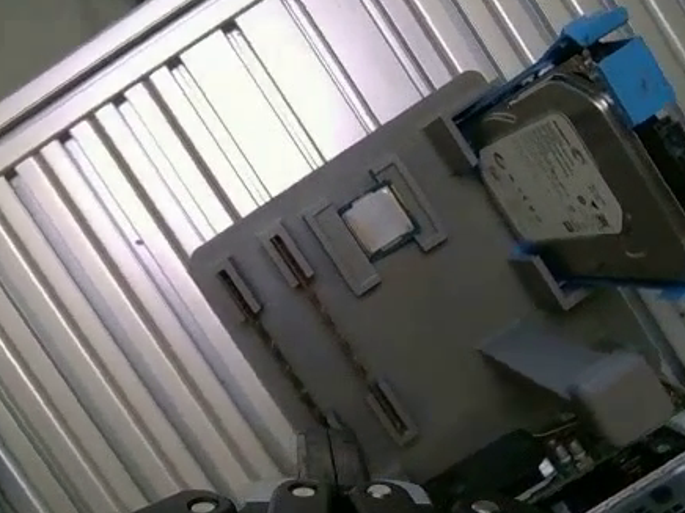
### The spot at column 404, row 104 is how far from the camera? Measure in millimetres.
about 379 millimetres

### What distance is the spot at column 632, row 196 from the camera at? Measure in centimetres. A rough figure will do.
about 25 centimetres

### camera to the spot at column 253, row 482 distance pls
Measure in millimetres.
about 374 millimetres

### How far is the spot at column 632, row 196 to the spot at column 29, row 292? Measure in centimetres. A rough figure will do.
about 32 centimetres

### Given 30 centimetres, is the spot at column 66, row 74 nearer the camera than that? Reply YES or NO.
NO

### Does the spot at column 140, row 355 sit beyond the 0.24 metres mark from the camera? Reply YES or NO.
YES

